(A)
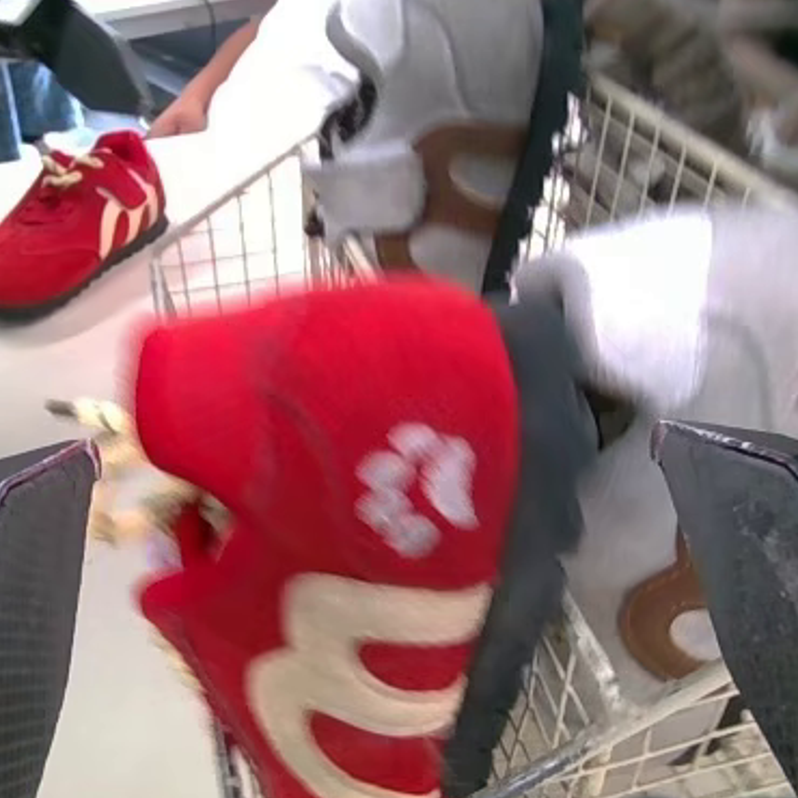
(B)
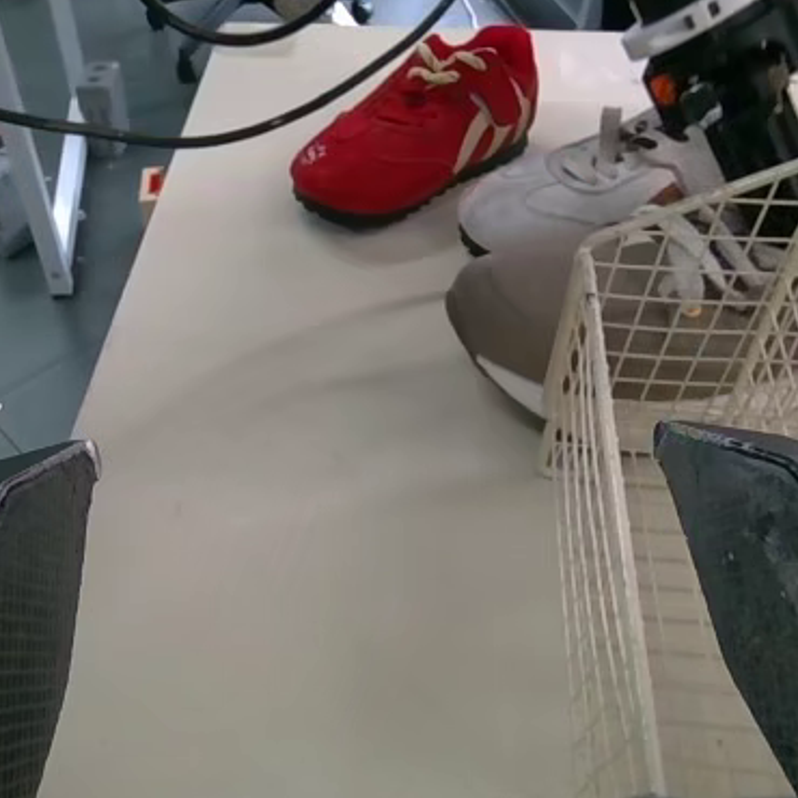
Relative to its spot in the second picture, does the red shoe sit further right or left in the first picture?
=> left
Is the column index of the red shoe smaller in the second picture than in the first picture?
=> no
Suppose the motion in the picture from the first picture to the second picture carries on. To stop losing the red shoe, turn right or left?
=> right
